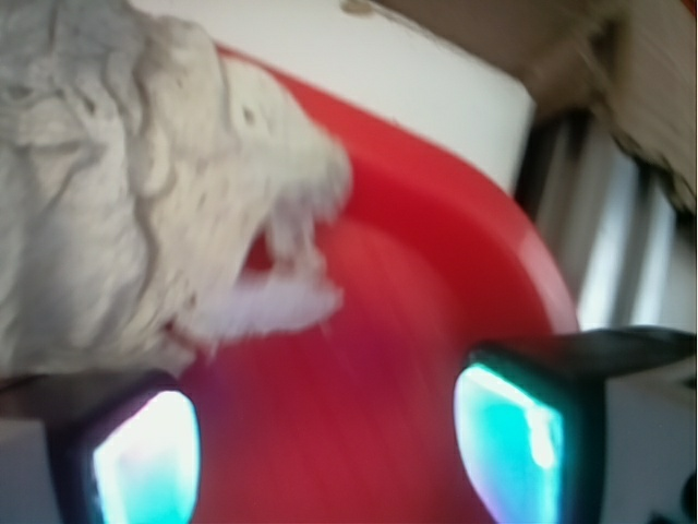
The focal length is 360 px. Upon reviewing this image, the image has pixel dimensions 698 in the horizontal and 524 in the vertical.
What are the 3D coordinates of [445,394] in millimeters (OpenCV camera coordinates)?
(28, 31, 86)

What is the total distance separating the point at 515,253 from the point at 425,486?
59 millimetres

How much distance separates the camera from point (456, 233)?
7.6 centimetres

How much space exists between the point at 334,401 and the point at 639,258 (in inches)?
3.48

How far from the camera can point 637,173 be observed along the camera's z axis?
9.0 centimetres

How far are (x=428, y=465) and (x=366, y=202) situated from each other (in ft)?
0.210

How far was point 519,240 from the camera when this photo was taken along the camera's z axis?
0.241 feet

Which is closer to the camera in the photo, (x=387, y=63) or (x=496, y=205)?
(x=496, y=205)

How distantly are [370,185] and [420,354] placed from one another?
0.042 m

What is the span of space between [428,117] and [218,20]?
6.0cm

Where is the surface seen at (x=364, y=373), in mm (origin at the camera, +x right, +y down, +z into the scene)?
(8, 24, 82)

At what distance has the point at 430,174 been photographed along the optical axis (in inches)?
2.76

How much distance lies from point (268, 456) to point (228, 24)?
10.3 cm

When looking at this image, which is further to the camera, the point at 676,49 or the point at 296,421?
the point at 676,49

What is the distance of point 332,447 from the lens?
8.0 centimetres

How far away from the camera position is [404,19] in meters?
0.097

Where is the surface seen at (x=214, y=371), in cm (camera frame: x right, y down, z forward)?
(-2.4, 2.2, 7.4)

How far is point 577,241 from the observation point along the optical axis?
0.308 ft

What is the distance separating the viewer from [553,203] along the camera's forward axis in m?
0.101

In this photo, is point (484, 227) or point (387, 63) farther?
point (387, 63)

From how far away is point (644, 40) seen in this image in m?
0.093
